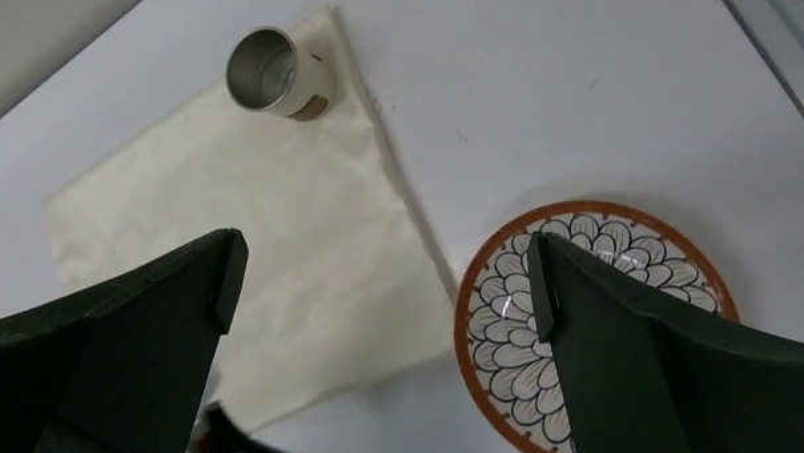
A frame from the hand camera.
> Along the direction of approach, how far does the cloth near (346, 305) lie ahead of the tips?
~14.7 cm
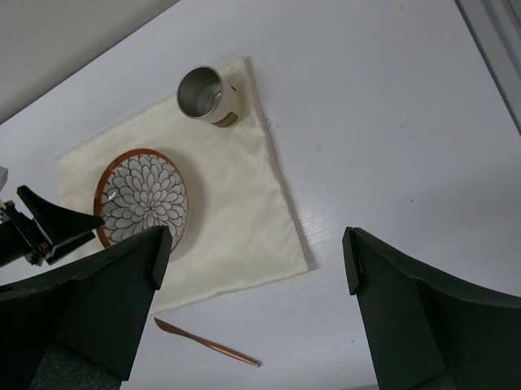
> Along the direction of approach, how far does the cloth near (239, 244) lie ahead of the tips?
~18.4 cm
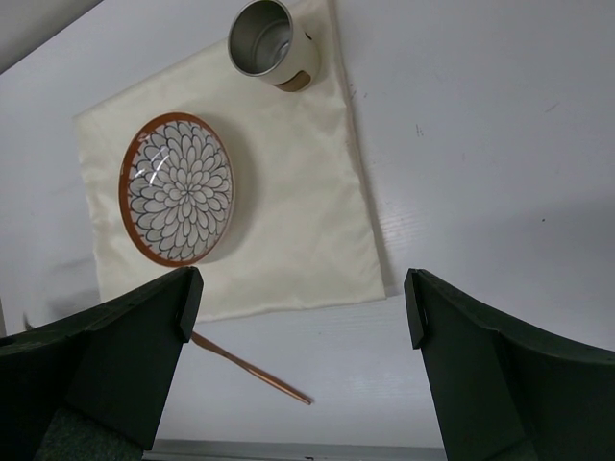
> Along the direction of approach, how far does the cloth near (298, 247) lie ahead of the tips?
~19.7 cm
